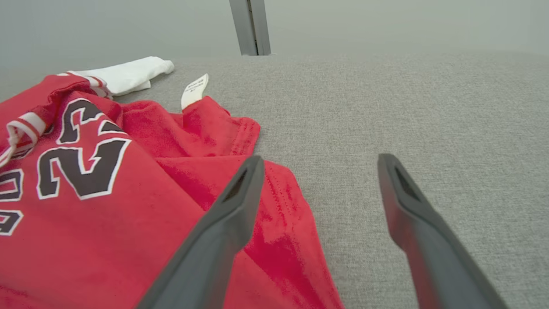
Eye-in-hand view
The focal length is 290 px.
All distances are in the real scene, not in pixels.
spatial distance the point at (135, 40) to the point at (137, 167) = 65.9 cm
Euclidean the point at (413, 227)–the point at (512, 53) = 42.9 cm
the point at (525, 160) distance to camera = 20.2 cm
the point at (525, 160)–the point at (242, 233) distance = 23.6 cm
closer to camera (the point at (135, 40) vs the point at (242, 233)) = the point at (242, 233)
